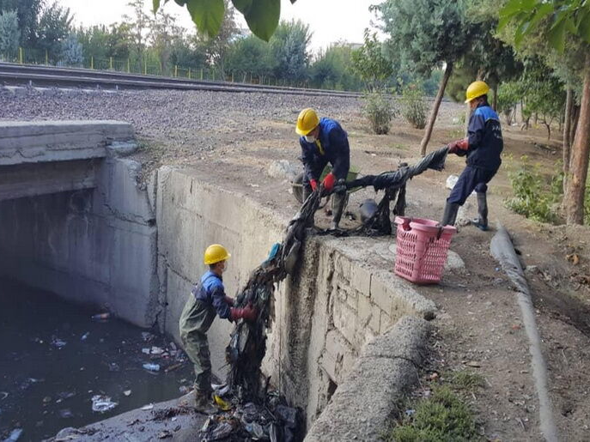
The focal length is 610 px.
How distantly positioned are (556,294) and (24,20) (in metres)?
37.6

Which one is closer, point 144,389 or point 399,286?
point 399,286

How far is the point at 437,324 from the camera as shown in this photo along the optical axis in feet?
15.0

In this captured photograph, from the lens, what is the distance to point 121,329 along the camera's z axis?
10.5 metres

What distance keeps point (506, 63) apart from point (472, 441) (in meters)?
11.6

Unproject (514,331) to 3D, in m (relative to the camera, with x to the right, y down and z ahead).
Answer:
(1.62, 0.82, 4.51)

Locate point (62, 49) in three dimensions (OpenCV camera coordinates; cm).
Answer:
(-1407, -1038, 3627)

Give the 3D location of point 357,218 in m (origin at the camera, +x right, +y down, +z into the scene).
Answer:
(0.76, -0.03, 7.35)

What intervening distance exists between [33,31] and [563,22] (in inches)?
1547

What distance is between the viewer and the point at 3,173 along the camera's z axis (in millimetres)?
9375

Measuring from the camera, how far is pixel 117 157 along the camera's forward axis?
34.6ft

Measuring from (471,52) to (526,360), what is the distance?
962 cm

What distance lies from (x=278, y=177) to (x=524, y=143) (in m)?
12.9

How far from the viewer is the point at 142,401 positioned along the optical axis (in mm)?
8260

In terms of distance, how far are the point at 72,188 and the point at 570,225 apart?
25.8 ft

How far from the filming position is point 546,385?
378cm

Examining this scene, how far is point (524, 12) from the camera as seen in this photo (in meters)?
2.70

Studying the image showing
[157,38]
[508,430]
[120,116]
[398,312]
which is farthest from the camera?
[157,38]

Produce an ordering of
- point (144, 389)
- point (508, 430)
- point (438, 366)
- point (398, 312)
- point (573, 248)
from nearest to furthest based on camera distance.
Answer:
point (508, 430) → point (438, 366) → point (398, 312) → point (573, 248) → point (144, 389)

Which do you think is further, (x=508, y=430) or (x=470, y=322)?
(x=470, y=322)

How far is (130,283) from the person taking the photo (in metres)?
10.7

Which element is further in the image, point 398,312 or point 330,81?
point 330,81

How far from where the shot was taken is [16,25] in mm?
33848
